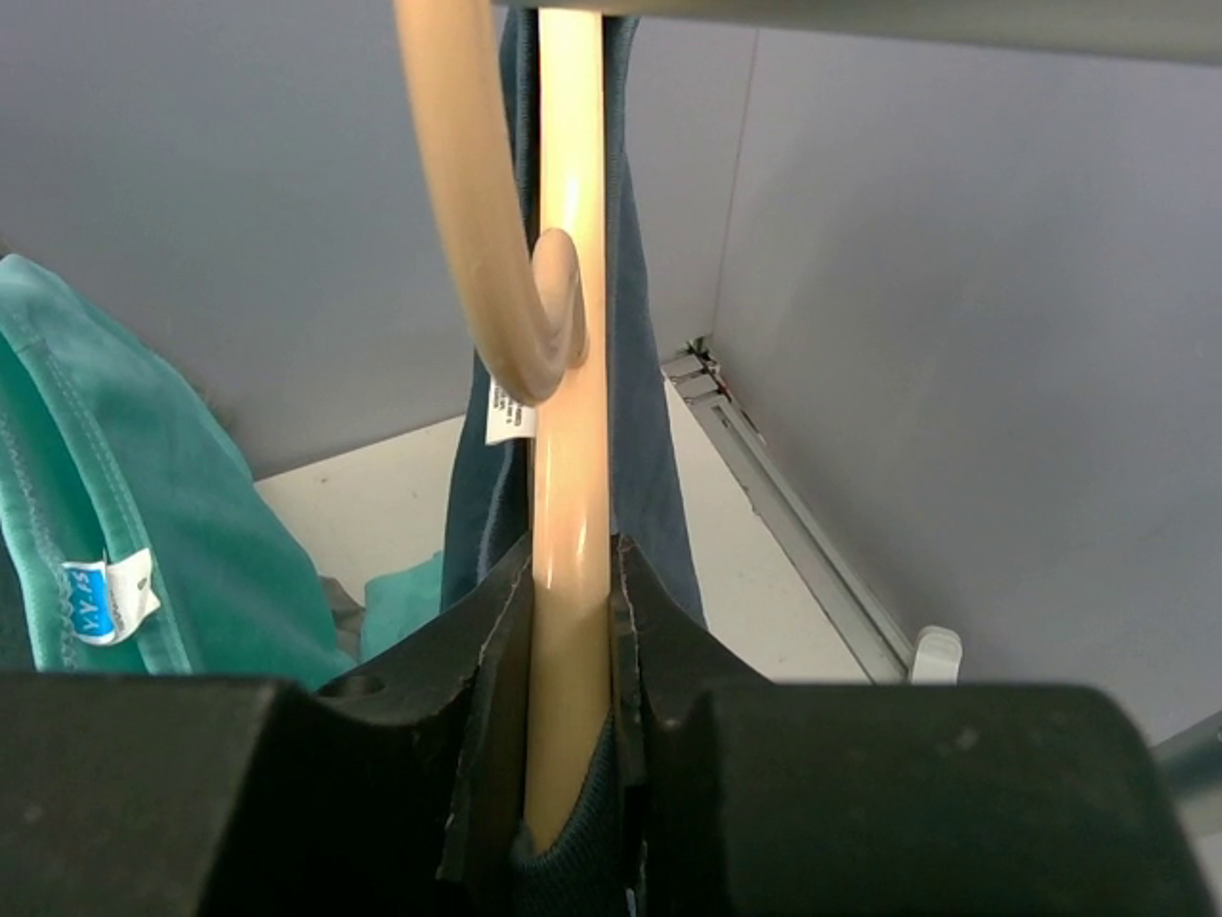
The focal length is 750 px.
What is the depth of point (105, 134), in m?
0.41
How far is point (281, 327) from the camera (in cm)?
54.8
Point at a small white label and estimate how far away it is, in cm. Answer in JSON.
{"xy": [111, 597], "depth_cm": 19.6}
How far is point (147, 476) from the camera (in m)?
0.25
